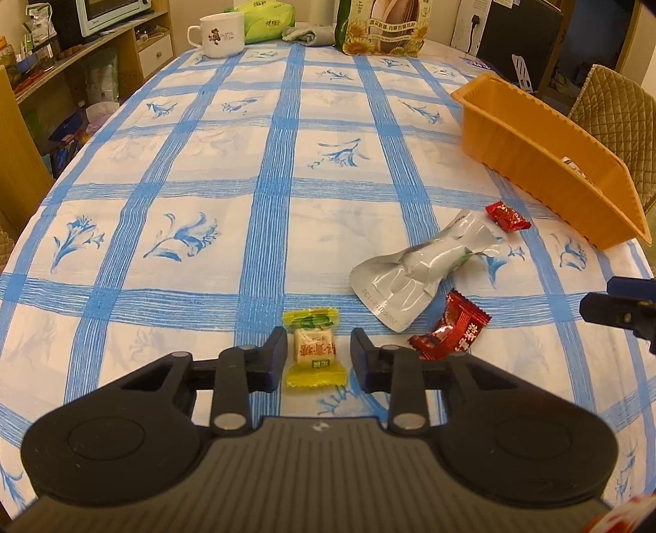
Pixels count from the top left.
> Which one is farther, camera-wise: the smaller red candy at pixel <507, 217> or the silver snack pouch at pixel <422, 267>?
The smaller red candy lies farther out.
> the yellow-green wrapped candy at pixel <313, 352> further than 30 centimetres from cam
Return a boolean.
false
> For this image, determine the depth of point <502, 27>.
Looks like 65.8 centimetres.
